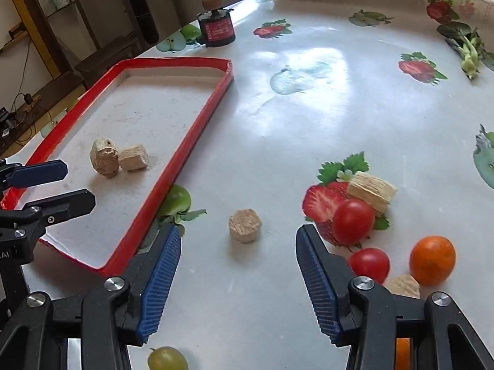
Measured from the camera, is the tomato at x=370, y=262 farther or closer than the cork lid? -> Closer.
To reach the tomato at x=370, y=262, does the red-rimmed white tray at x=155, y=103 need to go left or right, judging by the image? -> Right.
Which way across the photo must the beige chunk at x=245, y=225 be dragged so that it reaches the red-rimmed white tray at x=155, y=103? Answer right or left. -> Left.
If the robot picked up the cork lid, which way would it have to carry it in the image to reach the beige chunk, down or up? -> Down.
